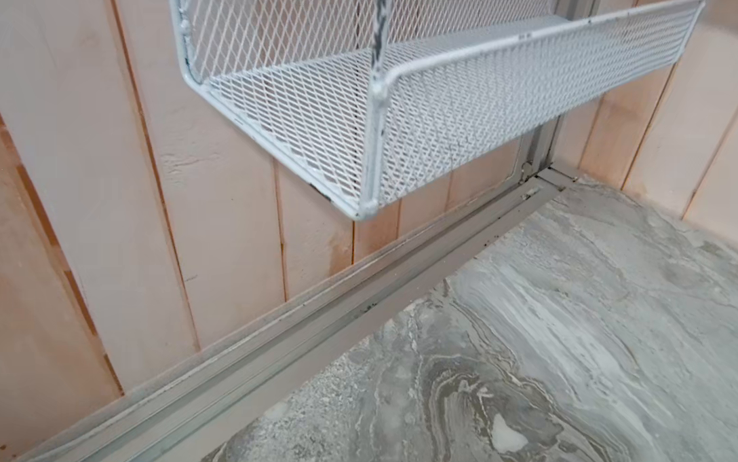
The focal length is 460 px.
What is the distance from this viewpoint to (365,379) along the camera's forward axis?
268 mm

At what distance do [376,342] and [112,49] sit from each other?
19.5 cm

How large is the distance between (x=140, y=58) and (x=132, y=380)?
187 mm

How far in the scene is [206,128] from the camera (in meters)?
0.27

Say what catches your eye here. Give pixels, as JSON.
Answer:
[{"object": "white wire rack", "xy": [431, 76]}]

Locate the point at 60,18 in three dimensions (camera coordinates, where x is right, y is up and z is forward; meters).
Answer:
(-0.124, 0.081, 0.210)

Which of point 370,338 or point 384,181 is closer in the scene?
point 384,181

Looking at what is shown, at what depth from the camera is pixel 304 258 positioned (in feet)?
1.22

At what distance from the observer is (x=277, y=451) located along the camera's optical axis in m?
0.23

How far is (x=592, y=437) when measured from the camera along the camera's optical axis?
23.7cm

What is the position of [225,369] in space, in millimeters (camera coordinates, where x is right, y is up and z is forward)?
(-94, -88, 323)

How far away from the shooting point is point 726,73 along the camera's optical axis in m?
0.37

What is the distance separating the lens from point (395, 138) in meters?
0.15

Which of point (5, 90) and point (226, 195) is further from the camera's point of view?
point (226, 195)

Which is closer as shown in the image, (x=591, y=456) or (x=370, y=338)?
(x=591, y=456)

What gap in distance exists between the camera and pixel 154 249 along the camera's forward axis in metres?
0.28

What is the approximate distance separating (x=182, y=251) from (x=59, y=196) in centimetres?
7.2

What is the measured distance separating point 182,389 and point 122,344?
1.76 inches
